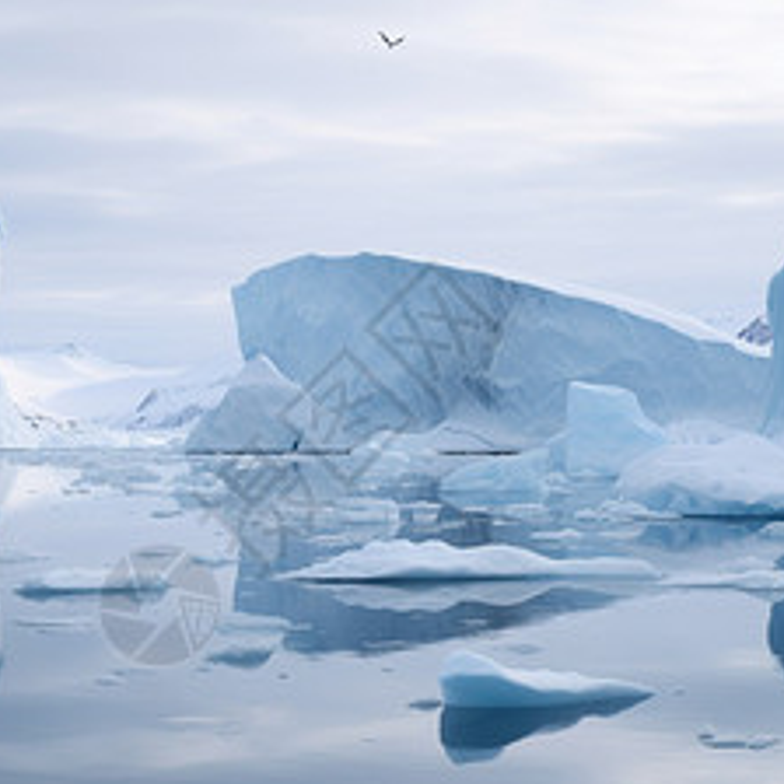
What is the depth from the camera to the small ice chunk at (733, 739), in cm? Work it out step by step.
Edge pixels: (696, 738), (777, 745)
Actual size across the line of sight: about 29.9 cm
Size in pixels = sqrt((777 - 696)^2 + (745 - 738)^2) = 81 px
Focal length: about 1600 px
Distance = focal length * actual size / size in pixels = 1600 * 29.9 / 81 = 590.6 cm
